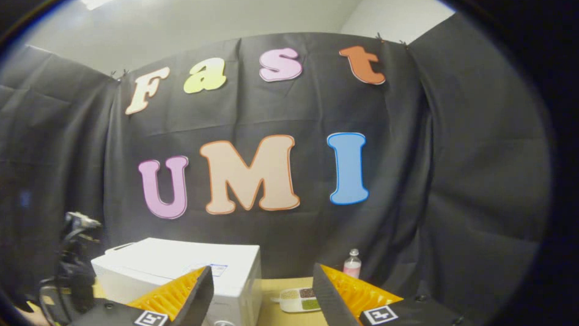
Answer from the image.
For the surface at (180, 102) and the surface at (248, 280), which is farther from the camera?
A) the surface at (180, 102) B) the surface at (248, 280)
A
Let me know the depth of the surface at (217, 95).
A) 1270 millimeters B) 460 millimeters C) 764 millimeters
C
Work out how far the surface at (227, 147) is from the camera's viewpoint.
A) 725 millimeters B) 1170 millimeters C) 1887 millimeters
A
Estimate depth: the surface at (210, 174).
A) 710 millimeters B) 391 millimeters C) 215 millimeters
A
